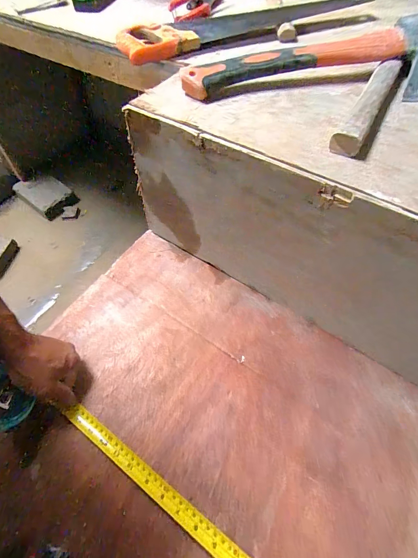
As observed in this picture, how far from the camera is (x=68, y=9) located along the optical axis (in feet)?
2.298

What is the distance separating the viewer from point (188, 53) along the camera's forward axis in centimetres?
51.5

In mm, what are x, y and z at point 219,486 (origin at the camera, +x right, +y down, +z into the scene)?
(12, 271, 410)

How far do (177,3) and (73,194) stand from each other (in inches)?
48.52

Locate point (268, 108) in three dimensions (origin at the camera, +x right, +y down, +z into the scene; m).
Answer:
(0.082, -0.241, 0.405)

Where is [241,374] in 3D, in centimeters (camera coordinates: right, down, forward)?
(5.0, 14.8, 48.1)

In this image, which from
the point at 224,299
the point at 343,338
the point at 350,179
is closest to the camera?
the point at 350,179

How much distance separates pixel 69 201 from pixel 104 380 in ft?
4.643

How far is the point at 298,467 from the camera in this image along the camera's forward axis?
0.422 m

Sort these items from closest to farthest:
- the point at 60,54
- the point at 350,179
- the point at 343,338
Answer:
1. the point at 350,179
2. the point at 343,338
3. the point at 60,54

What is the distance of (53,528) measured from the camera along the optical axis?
15.04 inches

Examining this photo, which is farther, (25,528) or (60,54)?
(60,54)

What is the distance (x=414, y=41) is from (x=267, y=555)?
0.703 meters

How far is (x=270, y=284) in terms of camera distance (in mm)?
529

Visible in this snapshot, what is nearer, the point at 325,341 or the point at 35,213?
the point at 325,341

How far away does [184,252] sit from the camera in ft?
1.999

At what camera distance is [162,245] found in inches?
24.43

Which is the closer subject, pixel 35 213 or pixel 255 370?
pixel 255 370

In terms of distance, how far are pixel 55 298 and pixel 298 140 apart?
1260mm

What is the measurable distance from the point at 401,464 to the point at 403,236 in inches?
12.10

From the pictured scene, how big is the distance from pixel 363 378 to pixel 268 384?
0.146m

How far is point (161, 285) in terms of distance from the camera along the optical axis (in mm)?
567

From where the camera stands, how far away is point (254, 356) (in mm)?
496
